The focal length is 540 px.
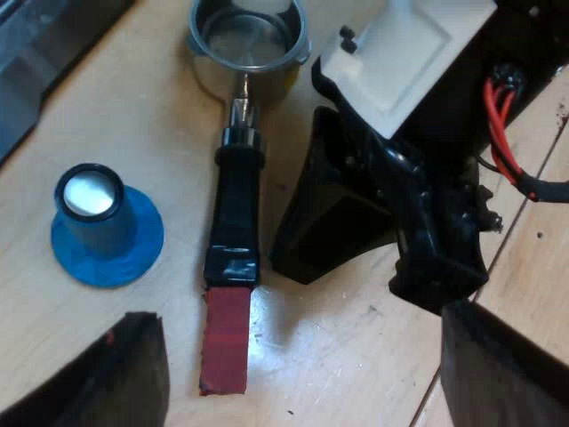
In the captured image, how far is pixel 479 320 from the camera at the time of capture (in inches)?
4.09

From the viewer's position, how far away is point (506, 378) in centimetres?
9.0

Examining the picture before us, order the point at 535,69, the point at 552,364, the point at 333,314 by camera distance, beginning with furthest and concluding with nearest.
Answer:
the point at 333,314 > the point at 535,69 > the point at 552,364

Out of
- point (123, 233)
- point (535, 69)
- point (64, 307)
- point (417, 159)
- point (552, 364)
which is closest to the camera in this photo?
point (552, 364)

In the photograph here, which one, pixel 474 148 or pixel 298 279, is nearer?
pixel 474 148

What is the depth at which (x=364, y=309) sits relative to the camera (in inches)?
11.25

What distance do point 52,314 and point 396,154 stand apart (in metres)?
0.18

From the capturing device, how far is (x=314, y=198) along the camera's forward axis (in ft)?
0.67

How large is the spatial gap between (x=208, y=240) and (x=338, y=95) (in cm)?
13.0

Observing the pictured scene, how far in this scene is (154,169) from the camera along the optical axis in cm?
28.3

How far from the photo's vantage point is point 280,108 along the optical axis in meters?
0.31

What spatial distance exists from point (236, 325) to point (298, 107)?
0.14m

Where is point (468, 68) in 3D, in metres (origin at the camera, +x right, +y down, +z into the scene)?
(0.050, -0.044, 0.152)

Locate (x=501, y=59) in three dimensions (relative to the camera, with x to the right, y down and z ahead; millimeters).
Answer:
(57, -46, 148)

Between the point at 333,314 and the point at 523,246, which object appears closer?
the point at 333,314

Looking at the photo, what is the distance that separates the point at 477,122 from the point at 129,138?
0.19 metres

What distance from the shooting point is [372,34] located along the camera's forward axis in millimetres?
165

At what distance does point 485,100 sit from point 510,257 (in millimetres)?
181

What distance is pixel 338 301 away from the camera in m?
0.28

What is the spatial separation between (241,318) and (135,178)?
95mm

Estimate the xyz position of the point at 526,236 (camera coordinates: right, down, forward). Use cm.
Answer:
(13.7, 0.5, 31.7)

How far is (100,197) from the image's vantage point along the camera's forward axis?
0.20 m

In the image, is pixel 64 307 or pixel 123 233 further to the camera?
pixel 64 307
